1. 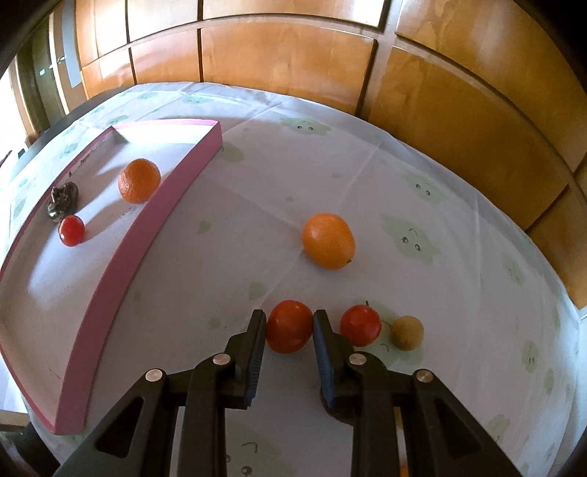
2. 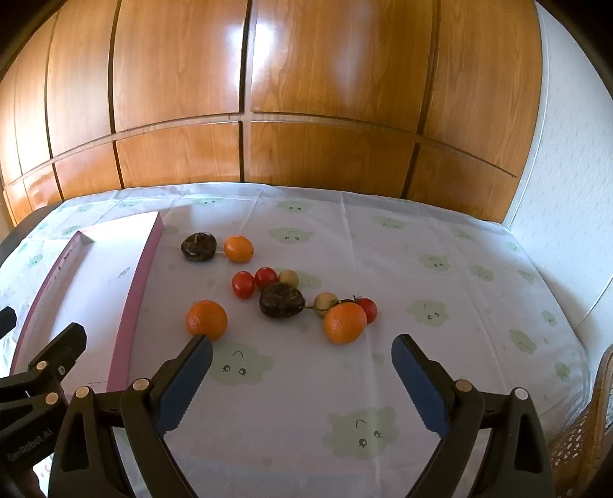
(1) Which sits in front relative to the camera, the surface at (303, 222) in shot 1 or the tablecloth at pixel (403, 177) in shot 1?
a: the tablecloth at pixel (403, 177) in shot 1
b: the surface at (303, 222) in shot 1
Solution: b
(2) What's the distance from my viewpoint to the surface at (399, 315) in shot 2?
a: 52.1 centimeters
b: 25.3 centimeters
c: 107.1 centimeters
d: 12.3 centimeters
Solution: b
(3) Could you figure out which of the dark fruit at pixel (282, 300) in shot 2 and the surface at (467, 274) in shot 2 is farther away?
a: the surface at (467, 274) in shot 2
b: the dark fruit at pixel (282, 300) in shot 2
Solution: a
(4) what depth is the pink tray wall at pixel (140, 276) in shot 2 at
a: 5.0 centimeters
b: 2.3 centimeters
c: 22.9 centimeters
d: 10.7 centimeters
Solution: c
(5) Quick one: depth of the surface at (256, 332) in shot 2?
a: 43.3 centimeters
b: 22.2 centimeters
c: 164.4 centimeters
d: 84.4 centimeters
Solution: b
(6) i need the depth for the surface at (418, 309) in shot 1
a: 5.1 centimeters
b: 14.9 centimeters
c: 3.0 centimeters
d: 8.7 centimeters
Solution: b
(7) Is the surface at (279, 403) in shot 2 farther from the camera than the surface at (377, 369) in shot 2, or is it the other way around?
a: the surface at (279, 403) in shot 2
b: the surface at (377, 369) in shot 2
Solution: b
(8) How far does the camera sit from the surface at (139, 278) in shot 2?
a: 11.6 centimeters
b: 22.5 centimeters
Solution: b
